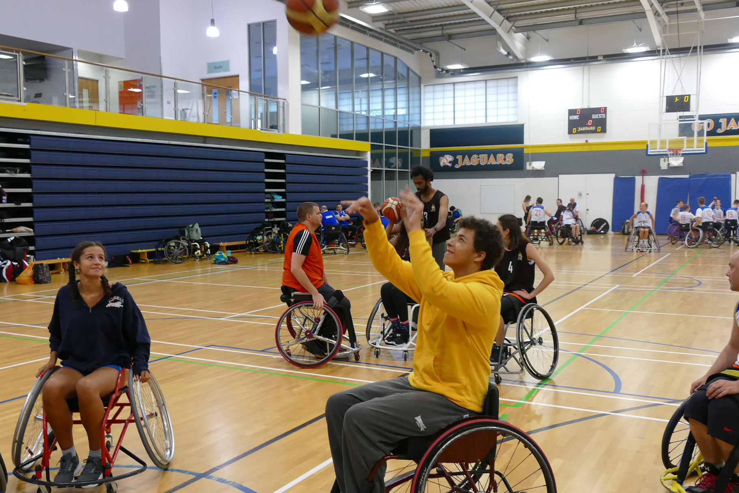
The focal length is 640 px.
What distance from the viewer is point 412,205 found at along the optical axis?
223 centimetres

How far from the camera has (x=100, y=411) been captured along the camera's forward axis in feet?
9.35

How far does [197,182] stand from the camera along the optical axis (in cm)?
1508

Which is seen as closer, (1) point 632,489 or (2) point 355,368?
(1) point 632,489

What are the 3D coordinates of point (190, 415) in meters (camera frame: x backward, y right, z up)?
(-4.00, -1.13, -1.06)

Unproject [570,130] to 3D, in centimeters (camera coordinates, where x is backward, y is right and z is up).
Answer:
(-2364, 747, 431)

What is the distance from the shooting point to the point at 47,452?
287 cm

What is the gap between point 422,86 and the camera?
2613 centimetres

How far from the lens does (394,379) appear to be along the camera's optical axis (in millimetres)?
2516

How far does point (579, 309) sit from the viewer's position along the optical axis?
7.86 metres

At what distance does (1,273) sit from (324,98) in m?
11.6

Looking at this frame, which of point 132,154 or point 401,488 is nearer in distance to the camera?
point 401,488

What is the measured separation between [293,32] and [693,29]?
13.4 m

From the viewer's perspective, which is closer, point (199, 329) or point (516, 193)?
point (199, 329)

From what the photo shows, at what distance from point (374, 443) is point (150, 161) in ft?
42.1

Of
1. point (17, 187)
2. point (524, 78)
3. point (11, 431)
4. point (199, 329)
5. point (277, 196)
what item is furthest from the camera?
point (524, 78)

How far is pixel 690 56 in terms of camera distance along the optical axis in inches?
844

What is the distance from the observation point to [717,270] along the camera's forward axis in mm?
11763

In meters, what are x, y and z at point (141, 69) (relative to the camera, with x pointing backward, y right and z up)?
(-17.67, -6.31, 4.91)

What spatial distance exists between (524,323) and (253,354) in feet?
7.72

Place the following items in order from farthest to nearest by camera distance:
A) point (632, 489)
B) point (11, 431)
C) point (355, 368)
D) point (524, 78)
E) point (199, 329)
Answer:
1. point (524, 78)
2. point (199, 329)
3. point (355, 368)
4. point (11, 431)
5. point (632, 489)

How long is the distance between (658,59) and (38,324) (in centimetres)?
2156

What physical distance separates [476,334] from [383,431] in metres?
0.50
